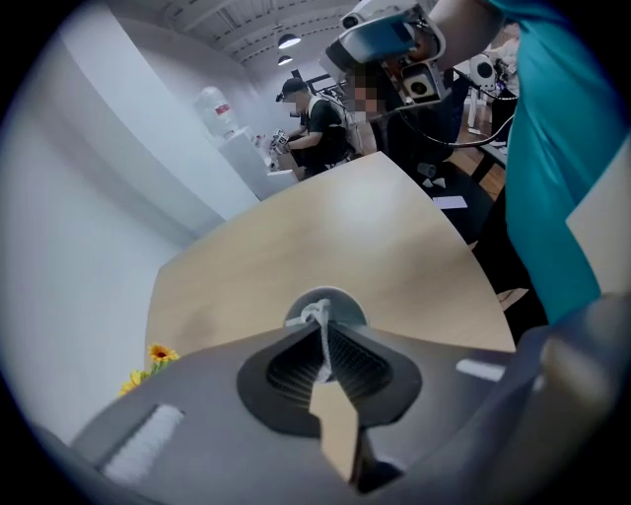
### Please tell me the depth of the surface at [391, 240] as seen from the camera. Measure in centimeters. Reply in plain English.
In this image, the depth of the surface at [391, 240] is roughly 21.0 centimeters.

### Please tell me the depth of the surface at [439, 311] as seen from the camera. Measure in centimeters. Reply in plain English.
In this image, the depth of the surface at [439, 311] is roughly 14.5 centimeters.

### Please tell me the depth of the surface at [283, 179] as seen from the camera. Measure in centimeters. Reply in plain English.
In this image, the depth of the surface at [283, 179] is roughly 146.9 centimeters.

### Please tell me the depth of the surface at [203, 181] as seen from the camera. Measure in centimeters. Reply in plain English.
In this image, the depth of the surface at [203, 181] is roughly 68.9 centimeters.

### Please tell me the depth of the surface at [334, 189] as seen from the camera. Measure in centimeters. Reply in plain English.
In this image, the depth of the surface at [334, 189] is roughly 30.4 centimeters.

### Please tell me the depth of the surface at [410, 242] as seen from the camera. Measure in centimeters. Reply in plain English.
In this image, the depth of the surface at [410, 242] is roughly 19.8 centimeters.

